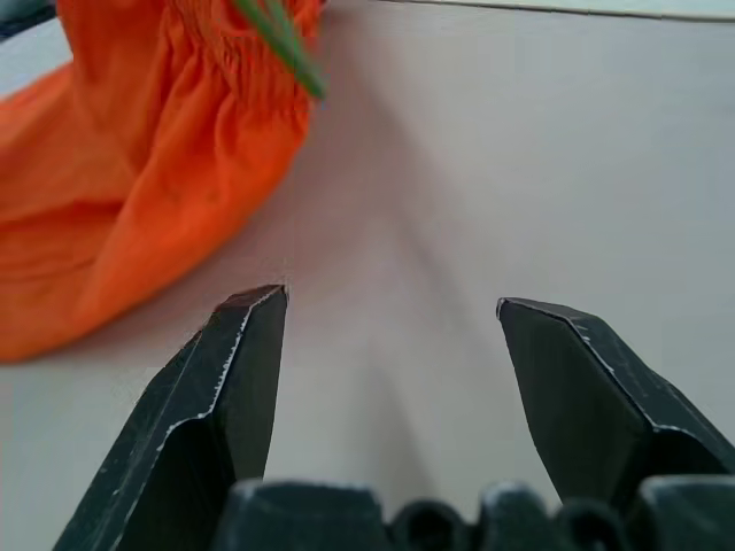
Ranking the spot at pixel (x=422, y=324) and the spot at pixel (x=227, y=380) by distance from the camera, which comes out farther?
The spot at pixel (x=422, y=324)
depth from camera for the spot at pixel (x=595, y=383)
A rough figure will do. Say it as you would aloud.
Three inches
Guess how far the spot at pixel (x=237, y=68) is from the lens. A rough figure will do. Say it as you would aloud.
Eight inches
Estimate the camera's range to the spot at pixel (x=191, y=230). A rough figure will do. Say it as you would aloud.
Seven inches
